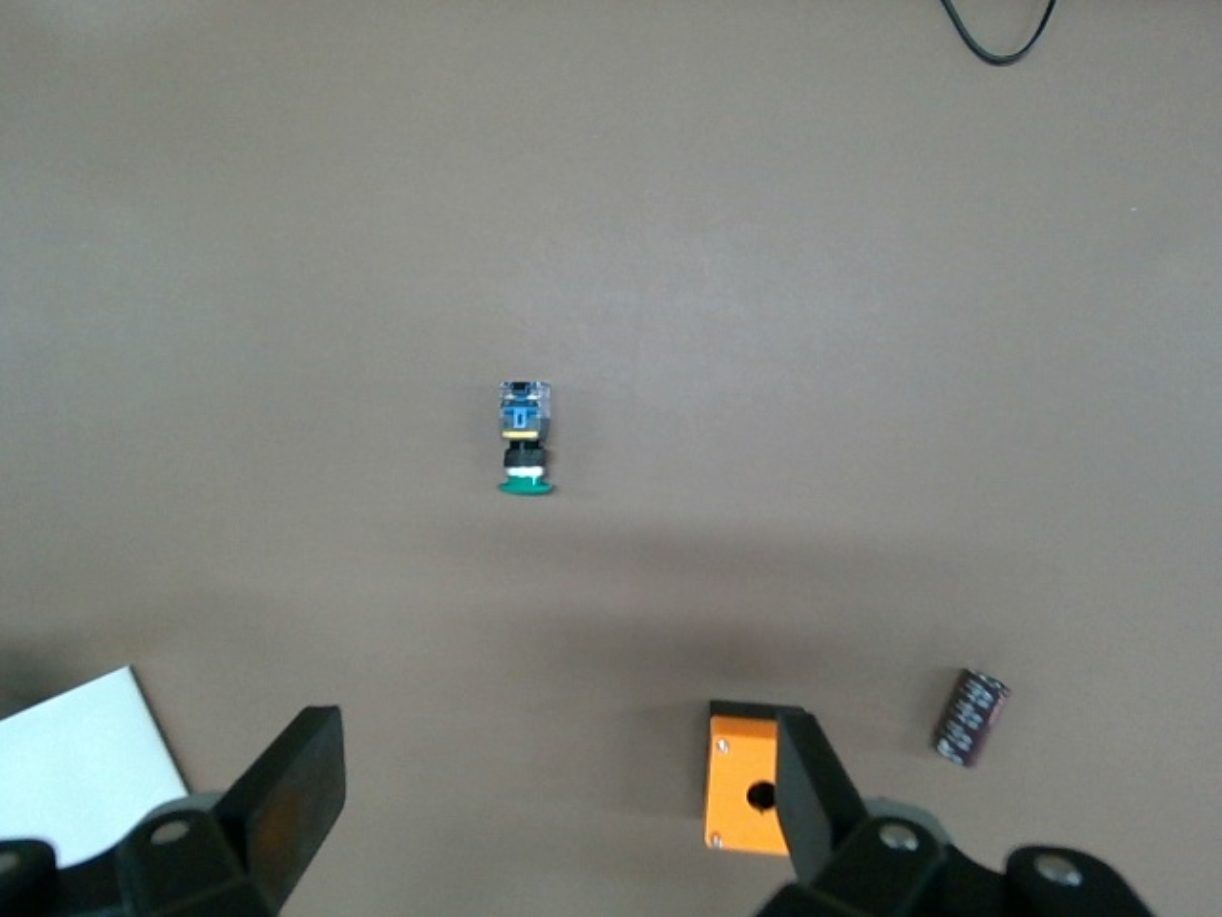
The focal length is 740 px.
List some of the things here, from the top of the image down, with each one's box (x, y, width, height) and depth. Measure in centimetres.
- white card: [0, 667, 187, 200]; 51.1 cm
- black cylindrical capacitor: [934, 669, 76, 97]; 51.0 cm

